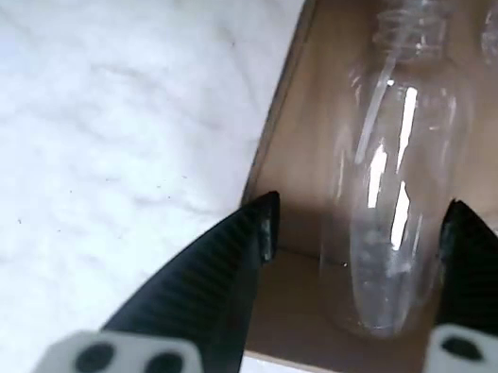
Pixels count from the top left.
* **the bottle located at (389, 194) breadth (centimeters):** 4.7
